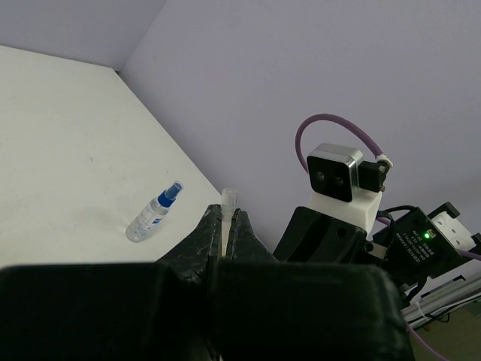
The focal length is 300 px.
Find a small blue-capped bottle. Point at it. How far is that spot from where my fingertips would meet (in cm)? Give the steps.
Where the fingertips would meet: at (228, 216), depth ≈ 14.9 cm
Small blue-capped bottle: at (140, 229), depth ≈ 46.2 cm
Forward = object depth - fingertip depth = 46.2 - 14.9 = 31.3 cm
Right of the fingertips ≈ -15.0 cm
Down from the fingertips ≈ 5.5 cm
Straight-line distance = sqrt(forward^2 + right^2 + down^2) = sqrt(31.3^2 + (-15.0)^2 + 5.5^2) = 35.1 cm
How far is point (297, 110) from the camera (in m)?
0.707
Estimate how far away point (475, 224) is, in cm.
62.1
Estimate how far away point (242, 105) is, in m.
0.753
